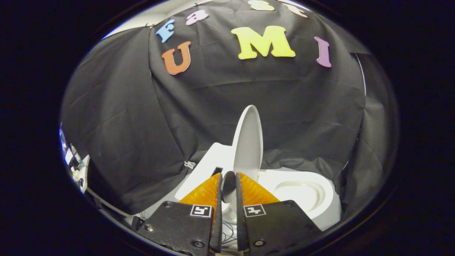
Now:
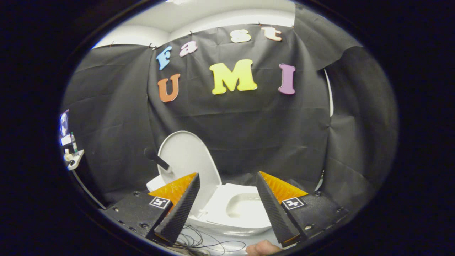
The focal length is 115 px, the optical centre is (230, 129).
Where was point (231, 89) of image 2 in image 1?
[264, 53]
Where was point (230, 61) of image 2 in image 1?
[257, 26]
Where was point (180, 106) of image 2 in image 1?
[194, 77]
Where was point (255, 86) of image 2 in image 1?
[293, 54]
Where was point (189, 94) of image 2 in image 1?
[205, 61]
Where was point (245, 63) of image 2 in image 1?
[277, 29]
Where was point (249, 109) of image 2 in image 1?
[285, 77]
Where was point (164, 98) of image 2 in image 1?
[172, 70]
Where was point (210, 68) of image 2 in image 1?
[232, 31]
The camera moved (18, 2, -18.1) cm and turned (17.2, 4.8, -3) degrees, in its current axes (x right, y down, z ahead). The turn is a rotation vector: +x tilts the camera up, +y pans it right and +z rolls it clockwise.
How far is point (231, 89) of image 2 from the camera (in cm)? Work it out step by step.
Match in image 1: (264, 53)
Lens distortion: too large to triangulate
Depth by eye ≈ 91.9 cm
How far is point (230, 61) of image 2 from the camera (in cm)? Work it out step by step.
Match in image 1: (257, 26)
Lens distortion: too large to triangulate
Depth by eye ≈ 83.0 cm
